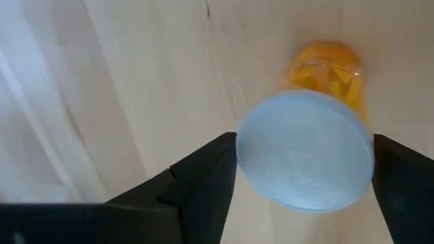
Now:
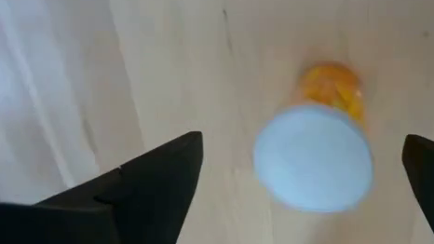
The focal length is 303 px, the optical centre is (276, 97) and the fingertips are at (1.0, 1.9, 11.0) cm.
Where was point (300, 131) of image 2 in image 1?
[289, 122]
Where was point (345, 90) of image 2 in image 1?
[343, 71]
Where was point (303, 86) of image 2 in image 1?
[295, 67]
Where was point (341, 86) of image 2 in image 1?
[338, 66]
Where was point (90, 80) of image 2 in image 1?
[68, 64]
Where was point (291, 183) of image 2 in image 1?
[281, 181]
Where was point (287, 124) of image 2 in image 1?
[275, 113]
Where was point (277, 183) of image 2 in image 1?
[265, 180]
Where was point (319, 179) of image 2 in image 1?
[313, 175]
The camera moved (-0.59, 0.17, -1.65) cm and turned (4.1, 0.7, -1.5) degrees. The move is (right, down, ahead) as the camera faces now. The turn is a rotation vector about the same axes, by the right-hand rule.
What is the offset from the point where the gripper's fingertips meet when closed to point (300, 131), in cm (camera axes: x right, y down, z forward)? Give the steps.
Match in image 1: (289, 122)
Lens distortion: small
Without the rotation = (289, 122) rotated by (-4.1, -0.7, 1.5) degrees = (284, 144)
Parallax in x = 284 - 300 = -16 px
Pixels from centre = 284 - 276 = 8 px
Depth = (focal length * move right - pixels from centre * move ahead) / parallax = (303 * (-0.59) - 8 * (-1.65)) / (-16) = (-178.77 - (-13.2)) / (-16) = -165.57 / (-16) = 10.3 cm
Right of the camera = (x - centre x) * depth / focal length = (300 - 276) * 10.3 / 303 = 0.8 cm
Down from the camera = (y - centre y) * depth / focal length = (131 - 97) * 10.3 / 303 = 1.2 cm
From the fingertips = (right, down, depth) - fingertips = (0.8, 1.2, 10.3) - (1.0, 1.9, 11.0) = (-0.2, -0.7, -0.7) cm
Would closing now pinch that exact spot? yes
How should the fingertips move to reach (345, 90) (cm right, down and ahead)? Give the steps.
Match in image 1: (343, 71)
Lens distortion: small
Without the rotation = (343, 71) rotated by (-4.1, -0.7, 1.5) degrees = (339, 94)
Parallax in x = 339 - 345 = -6 px, too small to triangulate
Depth ≈ 15.7 cm
Right of the camera = (x - centre x) * depth / focal length = (345 - 276) * 15.7 / 303 = 3.6 cm
Down from the camera = (y - centre y) * depth / focal length = (90 - 97) * 15.7 / 303 = -0.4 cm
From the fingertips = (right, down, depth) - fingertips = (3.6, -0.4, 15.7) - (1.0, 1.9, 11.0) = (2.6, -2.3, 4.7) cm
Would closing now pinch that exact spot? no
